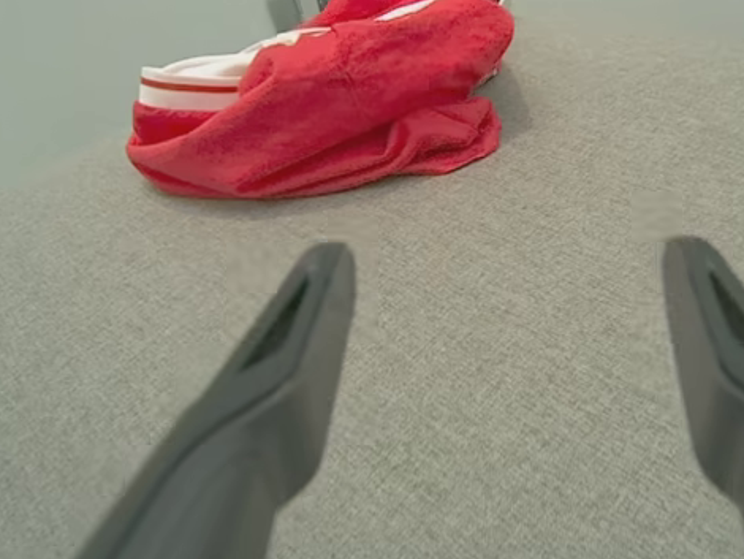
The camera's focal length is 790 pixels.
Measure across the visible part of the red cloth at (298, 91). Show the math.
Real span ≈ 19.4 cm
Edge pixels: (133, 120), (501, 56)
Span in pixels = √((501 - 133)² + (120 - 56)²) = 374 px
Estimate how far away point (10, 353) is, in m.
0.332
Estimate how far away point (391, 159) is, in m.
0.364
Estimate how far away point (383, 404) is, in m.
0.262
